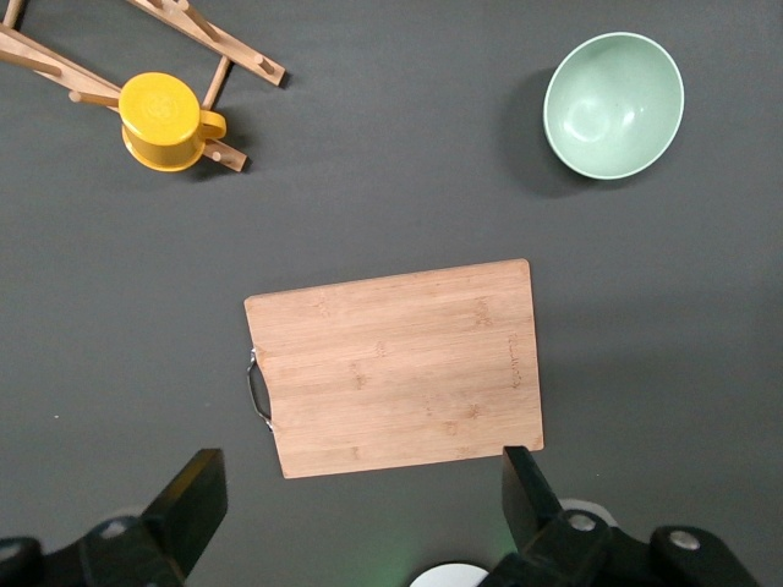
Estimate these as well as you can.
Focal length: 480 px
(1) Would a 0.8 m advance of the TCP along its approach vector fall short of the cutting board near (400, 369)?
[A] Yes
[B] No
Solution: [B] No
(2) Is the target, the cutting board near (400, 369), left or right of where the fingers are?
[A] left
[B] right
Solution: [B] right
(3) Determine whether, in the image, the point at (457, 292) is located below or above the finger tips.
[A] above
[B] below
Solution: [A] above
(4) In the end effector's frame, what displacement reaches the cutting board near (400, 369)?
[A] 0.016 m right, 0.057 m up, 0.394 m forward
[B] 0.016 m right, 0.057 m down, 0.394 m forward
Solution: [B] 0.016 m right, 0.057 m down, 0.394 m forward
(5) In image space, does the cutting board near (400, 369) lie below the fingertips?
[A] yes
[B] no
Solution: [B] no
